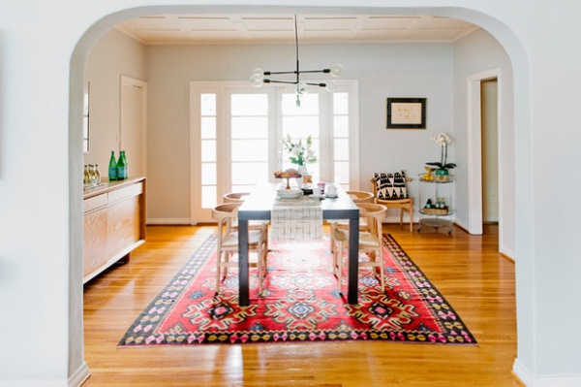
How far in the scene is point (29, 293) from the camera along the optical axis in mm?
2111

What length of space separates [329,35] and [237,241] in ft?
12.7

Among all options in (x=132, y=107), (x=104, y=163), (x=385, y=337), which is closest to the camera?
(x=385, y=337)

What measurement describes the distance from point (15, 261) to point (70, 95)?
0.90 m

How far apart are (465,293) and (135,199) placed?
11.4 ft

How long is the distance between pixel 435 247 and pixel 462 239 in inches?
26.3

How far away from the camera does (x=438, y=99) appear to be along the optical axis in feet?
21.2

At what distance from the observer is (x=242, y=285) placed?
323 cm

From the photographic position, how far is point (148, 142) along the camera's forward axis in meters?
6.57

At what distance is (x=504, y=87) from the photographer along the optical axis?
4684 mm

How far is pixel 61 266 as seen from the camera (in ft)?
6.93

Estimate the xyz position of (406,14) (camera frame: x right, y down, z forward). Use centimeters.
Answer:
(63, -98, 225)

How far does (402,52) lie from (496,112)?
1751mm

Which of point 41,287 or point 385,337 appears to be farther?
point 385,337

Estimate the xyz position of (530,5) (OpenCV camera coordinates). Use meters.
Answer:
(1.23, -0.96, 2.10)

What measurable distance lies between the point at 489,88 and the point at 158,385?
6.36 meters

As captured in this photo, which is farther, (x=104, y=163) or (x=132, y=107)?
(x=132, y=107)

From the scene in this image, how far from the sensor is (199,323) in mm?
2938

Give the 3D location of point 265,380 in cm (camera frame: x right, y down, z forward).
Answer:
(-13, 101, 222)

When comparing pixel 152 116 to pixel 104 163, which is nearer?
pixel 104 163

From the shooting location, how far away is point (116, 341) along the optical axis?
8.79 ft

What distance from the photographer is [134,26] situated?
5.57 metres

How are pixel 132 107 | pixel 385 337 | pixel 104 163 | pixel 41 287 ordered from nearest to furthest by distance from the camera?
pixel 41 287
pixel 385 337
pixel 104 163
pixel 132 107
